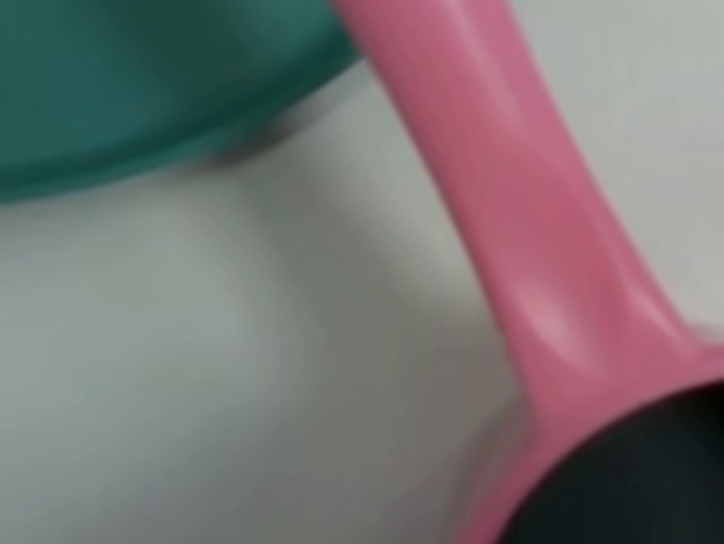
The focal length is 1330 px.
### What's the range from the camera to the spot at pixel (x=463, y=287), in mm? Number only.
195

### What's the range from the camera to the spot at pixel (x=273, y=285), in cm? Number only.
19.1

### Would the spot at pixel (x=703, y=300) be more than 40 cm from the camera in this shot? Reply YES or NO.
NO

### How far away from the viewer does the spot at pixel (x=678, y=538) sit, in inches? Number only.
7.4

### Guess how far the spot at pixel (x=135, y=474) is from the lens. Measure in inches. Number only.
7.4

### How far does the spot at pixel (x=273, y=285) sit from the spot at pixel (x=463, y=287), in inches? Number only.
1.1

